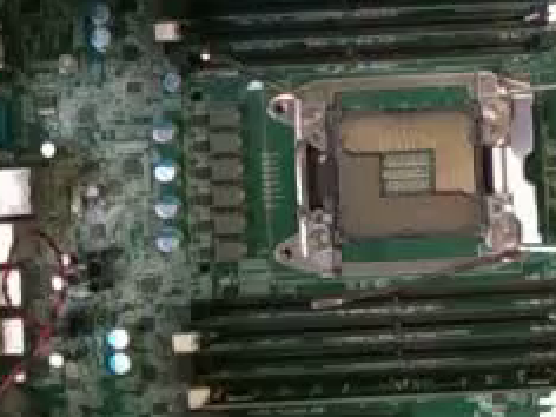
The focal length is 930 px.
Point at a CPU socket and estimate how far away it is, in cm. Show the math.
Pixel: (411, 182)
Endpoints: (296, 179), (524, 168)
Apparent span = sqrt((524 - 296)**2 + (179 - 168)**2) = 228 px
Physical span ~ 8.6 cm
Depth = focal length * physical span / apparent span = 930 * 8.6 / 228 = 35.1 cm
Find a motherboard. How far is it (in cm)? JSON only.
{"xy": [363, 194], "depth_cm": 35.5}
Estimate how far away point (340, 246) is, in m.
0.35
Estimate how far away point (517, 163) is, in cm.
34.6
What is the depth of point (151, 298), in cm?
35.6
